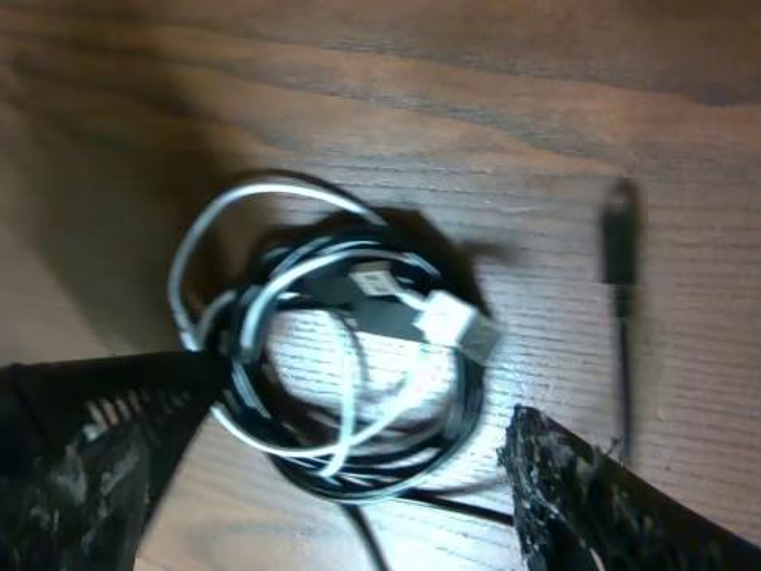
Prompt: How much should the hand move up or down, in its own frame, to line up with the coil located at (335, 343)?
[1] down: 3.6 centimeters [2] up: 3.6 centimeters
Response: 1

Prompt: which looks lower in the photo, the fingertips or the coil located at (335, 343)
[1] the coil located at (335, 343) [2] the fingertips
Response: 2

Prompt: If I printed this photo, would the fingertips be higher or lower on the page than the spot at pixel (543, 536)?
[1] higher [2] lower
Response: 1

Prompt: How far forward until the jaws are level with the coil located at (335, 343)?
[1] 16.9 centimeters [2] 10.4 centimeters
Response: 2

